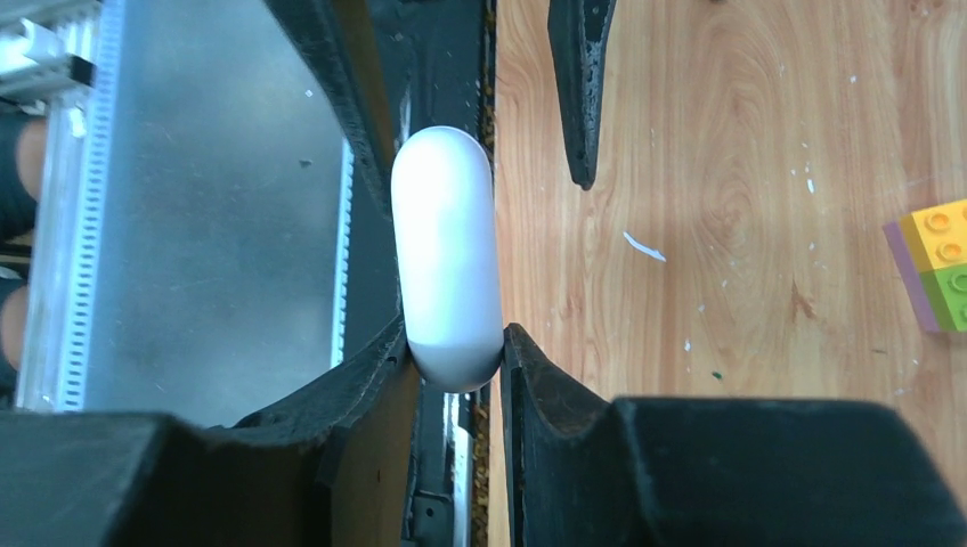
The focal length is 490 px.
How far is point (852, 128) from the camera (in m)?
0.298
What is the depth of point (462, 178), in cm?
10.9
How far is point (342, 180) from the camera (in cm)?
43.4
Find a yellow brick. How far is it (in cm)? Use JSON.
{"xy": [932, 227], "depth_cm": 24.6}
